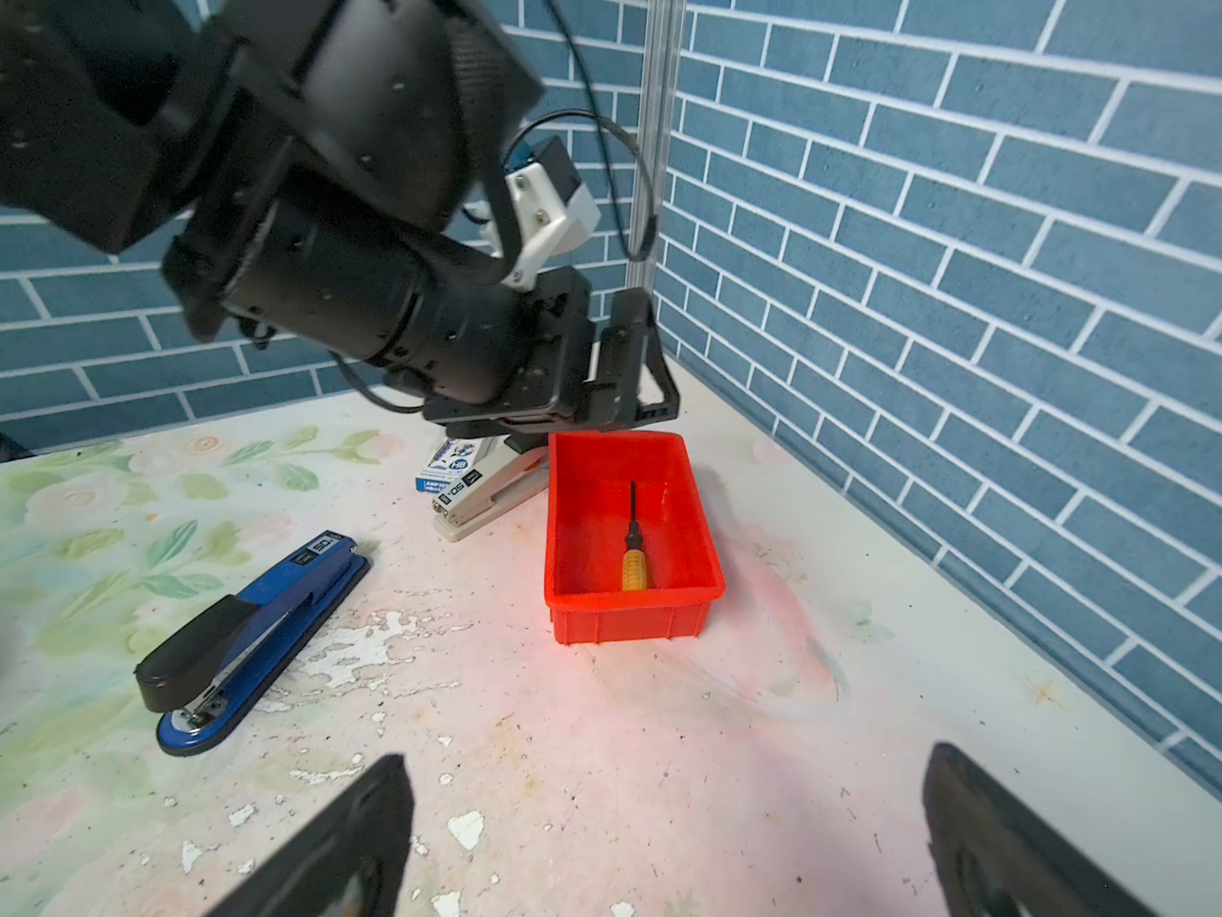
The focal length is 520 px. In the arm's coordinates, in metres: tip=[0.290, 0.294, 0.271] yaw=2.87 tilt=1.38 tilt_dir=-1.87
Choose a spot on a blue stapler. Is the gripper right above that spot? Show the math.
Blue stapler: at (254, 627)
Where the gripper would land: below the image
Gap right in the image: about -0.231 m
Gap up in the image: about 0.168 m
Image right, in the arm's axes = (cos(yaw), sin(yaw)) = (cos(2.87), sin(2.87)) = (-0.963, 0.268)
Image up, in the arm's axes = (-sin(yaw), cos(yaw)) = (-0.268, -0.963)
Move = gap right * image right + gap up * image up = -0.231 * (-0.963, 0.268) + 0.168 * (-0.268, -0.963) = (0.177, -0.224) m
Goal = tip + move = (0.290, 0.294) + (0.177, -0.224) = (0.467, 0.070) m
Length of the move = sqrt(0.177^2 + (-0.224)^2) = 0.285 m
Lined up (within 0.02 m)? 0.285 >= 0.02, so no
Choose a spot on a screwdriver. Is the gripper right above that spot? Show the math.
Screwdriver: at (634, 560)
Where the gripper would land: below the image
Gap right in the image: about 0.019 m
Gap up in the image: about 0.270 m
Image right, in the arm's axes = (cos(yaw), sin(yaw)) = (cos(2.87), sin(2.87)) = (-0.963, 0.268)
Image up, in the arm's axes = (-sin(yaw), cos(yaw)) = (-0.268, -0.963)
Move = gap right * image right + gap up * image up = 0.019 * (-0.963, 0.268) + 0.270 * (-0.268, -0.963) = (-0.091, -0.255) m
Goal = tip + move = (0.290, 0.294) + (-0.091, -0.255) = (0.199, 0.039) m
Length of the move = sqrt((-0.091)^2 + (-0.255)^2) = 0.271 m
Lined up (within 0.02 m)? 0.271 >= 0.02, so no
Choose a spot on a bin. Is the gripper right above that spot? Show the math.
Bin: at (628, 621)
Where the gripper would land: below the image
Gap right in the image: about 0.016 m
Gap up in the image: about 0.206 m
Image right, in the arm's axes = (cos(yaw), sin(yaw)) = (cos(2.87), sin(2.87)) = (-0.963, 0.268)
Image up, in the arm's axes = (-sin(yaw), cos(yaw)) = (-0.268, -0.963)
Move = gap right * image right + gap up * image up = 0.016 * (-0.963, 0.268) + 0.206 * (-0.268, -0.963) = (-0.071, -0.194) m
Goal = tip + move = (0.290, 0.294) + (-0.071, -0.194) = (0.219, 0.100) m
Length of the move = sqrt((-0.071)^2 + (-0.194)^2) = 0.207 m
Lined up (within 0.02 m)? 0.207 >= 0.02, so no
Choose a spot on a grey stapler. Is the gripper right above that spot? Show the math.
Grey stapler: at (487, 495)
Where the gripper would land: below the image
Gap right in the image: about -0.120 m
Gap up in the image: about 0.326 m
Image right, in the arm's axes = (cos(yaw), sin(yaw)) = (cos(2.87), sin(2.87)) = (-0.963, 0.268)
Image up, in the arm's axes = (-sin(yaw), cos(yaw)) = (-0.268, -0.963)
Move = gap right * image right + gap up * image up = -0.120 * (-0.963, 0.268) + 0.326 * (-0.268, -0.963) = (0.028, -0.346) m
Goal = tip + move = (0.290, 0.294) + (0.028, -0.346) = (0.318, -0.052) m
Length of the move = sqrt(0.028^2 + (-0.346)^2) = 0.347 m
Lined up (within 0.02 m)? 0.347 >= 0.02, so no
